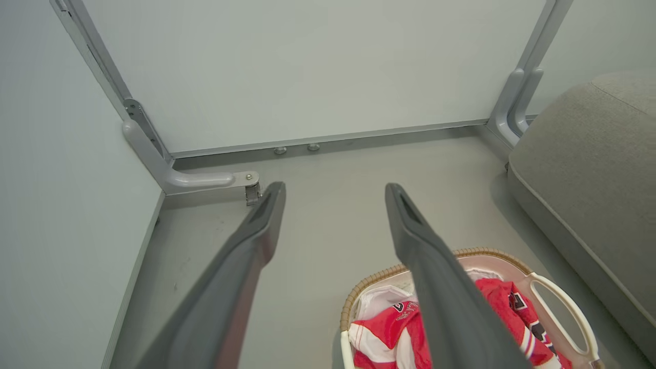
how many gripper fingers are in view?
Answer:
There are two gripper fingers in view.
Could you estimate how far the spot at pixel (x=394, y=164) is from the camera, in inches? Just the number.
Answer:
28.3
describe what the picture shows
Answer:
Two grey gripper fingers reach over a grey floor toward a basket of red and white clothes, with white partition panels behind and a grey upholstered piece of furniture on the right.
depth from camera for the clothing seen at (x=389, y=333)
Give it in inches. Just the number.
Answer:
13.2
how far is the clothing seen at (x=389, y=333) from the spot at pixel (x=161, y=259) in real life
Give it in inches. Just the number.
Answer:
18.5
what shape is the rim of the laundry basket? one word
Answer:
Round
